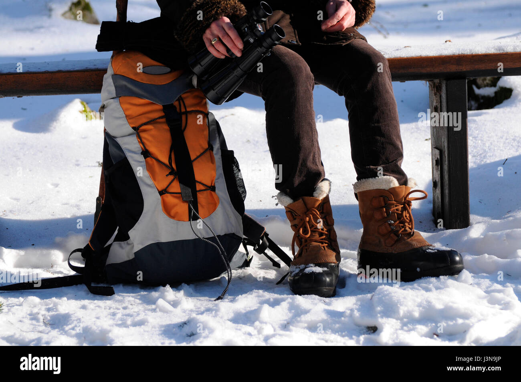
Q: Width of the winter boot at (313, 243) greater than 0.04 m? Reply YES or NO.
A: YES
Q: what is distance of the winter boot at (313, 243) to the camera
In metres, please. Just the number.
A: 1.47
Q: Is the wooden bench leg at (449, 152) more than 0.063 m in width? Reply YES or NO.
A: YES
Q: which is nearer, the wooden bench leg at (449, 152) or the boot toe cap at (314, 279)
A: boot toe cap
